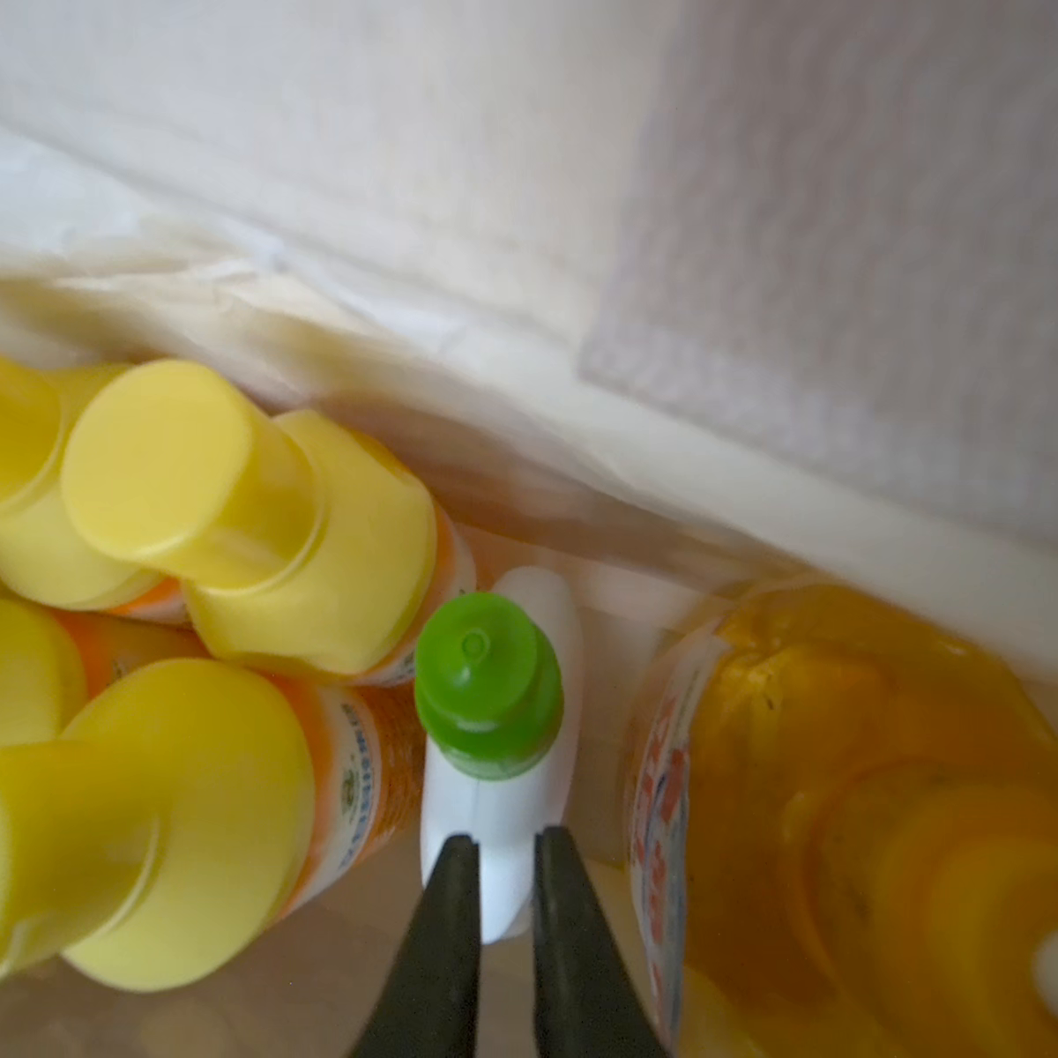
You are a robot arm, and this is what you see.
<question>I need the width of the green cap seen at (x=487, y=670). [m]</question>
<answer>roughly 0.027 m</answer>
